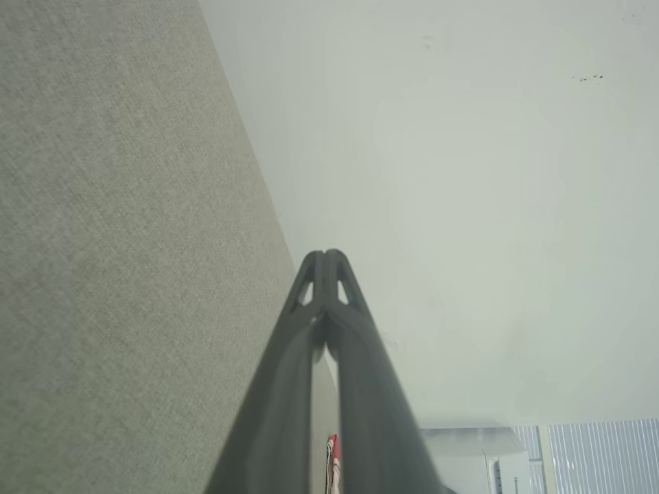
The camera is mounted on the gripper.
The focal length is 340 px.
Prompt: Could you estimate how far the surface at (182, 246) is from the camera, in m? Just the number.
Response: 0.225

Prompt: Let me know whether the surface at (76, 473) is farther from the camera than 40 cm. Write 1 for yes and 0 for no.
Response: 0

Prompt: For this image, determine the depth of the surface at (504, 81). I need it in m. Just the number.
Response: 0.520

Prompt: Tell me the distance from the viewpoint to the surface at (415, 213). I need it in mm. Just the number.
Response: 682

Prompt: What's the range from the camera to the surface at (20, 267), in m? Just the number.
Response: 0.131

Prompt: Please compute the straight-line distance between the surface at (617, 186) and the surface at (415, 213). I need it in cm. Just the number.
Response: 37.6

